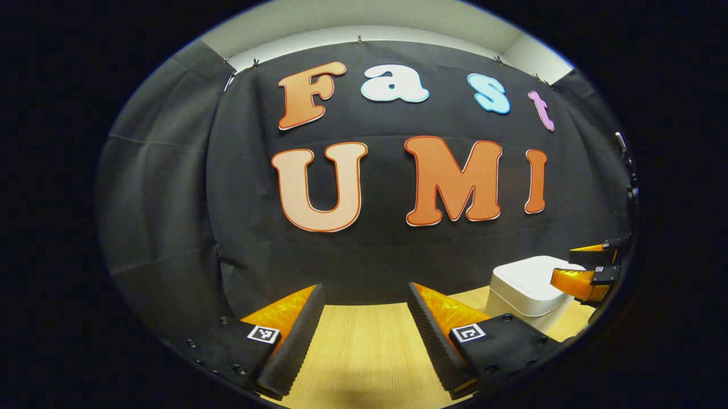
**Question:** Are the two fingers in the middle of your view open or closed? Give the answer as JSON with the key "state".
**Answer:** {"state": "open"}

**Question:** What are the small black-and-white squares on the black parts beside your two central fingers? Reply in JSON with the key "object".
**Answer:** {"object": "fiducial markers"}

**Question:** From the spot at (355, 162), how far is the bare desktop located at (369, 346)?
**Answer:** 64.9 cm

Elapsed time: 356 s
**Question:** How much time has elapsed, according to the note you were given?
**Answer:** The elapsed time is 356 s.

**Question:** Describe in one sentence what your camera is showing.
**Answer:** A fisheye view shows a gripper's two black and orange fingers over a light wooden surface, with a white box-like object to the right and colourful letters spelling "Fast UMI" on a black cloth backdrop.

